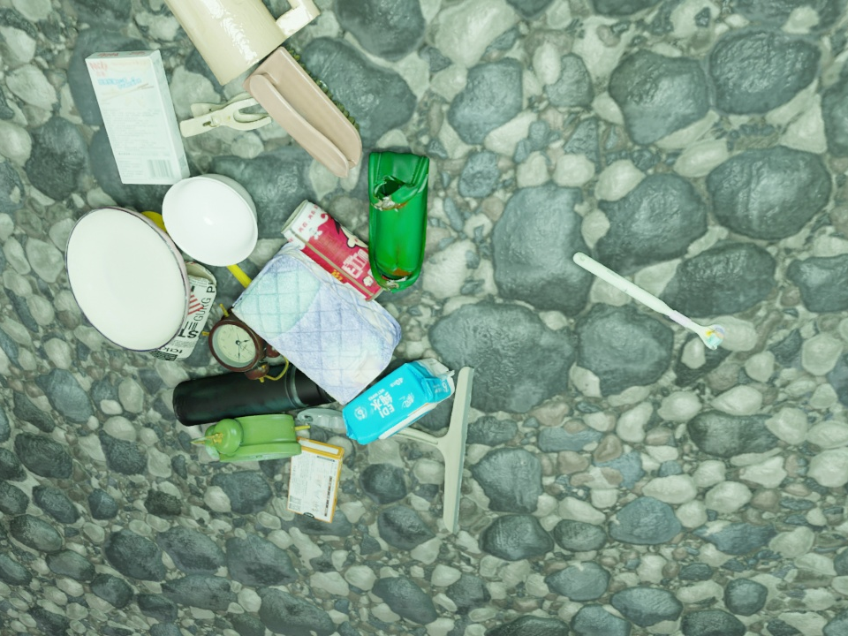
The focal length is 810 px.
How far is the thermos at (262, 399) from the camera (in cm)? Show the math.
Edge pixels: (174, 411), (324, 391)
Real span parallel to the image plane ≈ 21.3 cm
Apparent span = sqrt((324 - 174)^2 + (411 - 391)^2) = 151 px
Distance = focal length * real span / apparent span = 810 * 21.3 / 151 = 114.3 cm
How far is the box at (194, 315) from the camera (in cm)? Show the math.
Edge pixels: (204, 267), (168, 360)
Real span parallel to the image plane ≈ 13.6 cm
Apparent span = sqrt((204 - 168)^2 + (360 - 267)^2) = 100 px
Distance = focal length * real span / apparent span = 810 * 13.6 / 100 = 110.2 cm
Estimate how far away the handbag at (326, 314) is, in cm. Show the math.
Edge pixels: (261, 270), (382, 373)
Real span parallel to the image plane ≈ 19.7 cm
Apparent span = sqrt((382 - 261)^2 + (373 - 270)^2) = 159 px
Distance = focal length * real span / apparent span = 810 * 19.7 / 159 = 100.4 cm
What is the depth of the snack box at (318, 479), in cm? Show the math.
Edge pixels: (319, 441), (307, 515)
Real span parallel to the image plane ≈ 11.5 cm
Apparent span = sqrt((319 - 307)^2 + (515 - 441)^2) = 75 px
Distance = focal length * real span / apparent span = 810 * 11.5 / 75 = 124.2 cm
